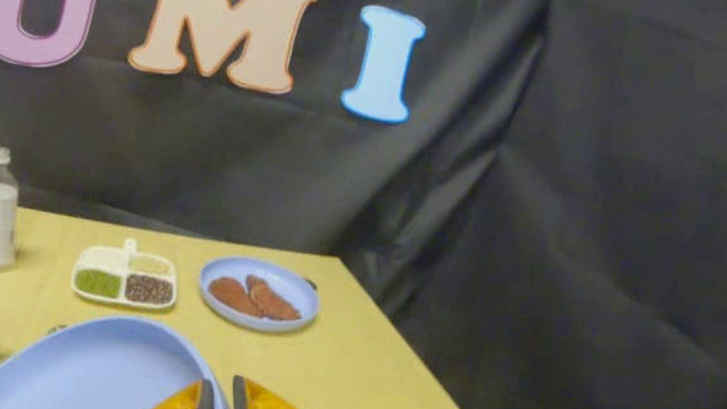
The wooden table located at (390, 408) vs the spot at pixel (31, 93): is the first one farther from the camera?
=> no
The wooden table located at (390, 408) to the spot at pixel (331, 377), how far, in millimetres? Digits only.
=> 92
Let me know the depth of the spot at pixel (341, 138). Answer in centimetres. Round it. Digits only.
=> 91
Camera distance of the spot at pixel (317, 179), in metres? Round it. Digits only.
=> 0.91
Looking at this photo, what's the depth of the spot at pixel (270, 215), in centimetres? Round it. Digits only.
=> 89
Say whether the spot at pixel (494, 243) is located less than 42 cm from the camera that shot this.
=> no
